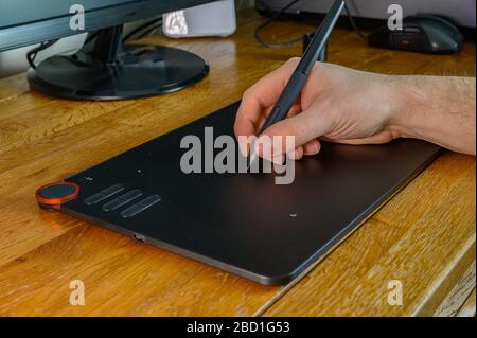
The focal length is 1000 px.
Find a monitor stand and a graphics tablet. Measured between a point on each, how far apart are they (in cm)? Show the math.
Monitor stand: at (117, 70), depth ~ 107.8 cm
Graphics tablet: at (237, 201), depth ~ 74.5 cm
Offset across the image ~ 18.4 cm
Depth offset = 107.8 - 74.5 = 33.3 cm
Distance = sqrt(offset across the image**2 + depth offset**2) = sqrt(18.4**2 + 33.3**2) = 38.0 cm
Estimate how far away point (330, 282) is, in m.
0.669
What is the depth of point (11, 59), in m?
1.157
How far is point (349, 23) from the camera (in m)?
1.282
